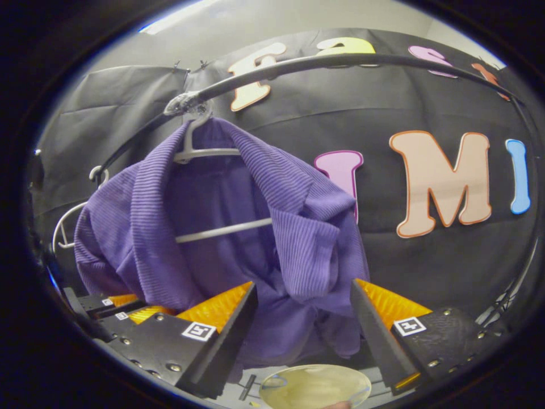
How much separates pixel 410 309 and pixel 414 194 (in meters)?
0.392

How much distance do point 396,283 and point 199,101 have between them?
25.04 inches

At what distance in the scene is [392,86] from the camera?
329 millimetres

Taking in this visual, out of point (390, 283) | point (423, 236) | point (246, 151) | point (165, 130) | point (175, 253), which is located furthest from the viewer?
point (165, 130)

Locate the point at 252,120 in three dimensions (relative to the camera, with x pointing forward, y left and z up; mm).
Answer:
(530, 75, 306)

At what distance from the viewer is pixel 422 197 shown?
0.333m

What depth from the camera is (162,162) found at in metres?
0.137

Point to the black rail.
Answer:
(334, 61)

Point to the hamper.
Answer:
[314,386]

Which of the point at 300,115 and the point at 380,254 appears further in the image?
the point at 300,115

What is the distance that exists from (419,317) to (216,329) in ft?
0.357

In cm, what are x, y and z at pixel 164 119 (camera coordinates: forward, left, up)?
(18.2, 14.8, 12.5)

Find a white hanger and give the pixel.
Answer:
(203, 152)

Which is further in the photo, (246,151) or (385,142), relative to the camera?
(385,142)

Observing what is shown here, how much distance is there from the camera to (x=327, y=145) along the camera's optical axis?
0.439 m

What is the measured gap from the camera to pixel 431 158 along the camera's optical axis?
0.982 feet

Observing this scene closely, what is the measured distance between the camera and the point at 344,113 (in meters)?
0.403

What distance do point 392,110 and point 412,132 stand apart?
0.092m

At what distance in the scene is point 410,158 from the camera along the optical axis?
0.324m

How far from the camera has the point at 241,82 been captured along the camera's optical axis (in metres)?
0.147
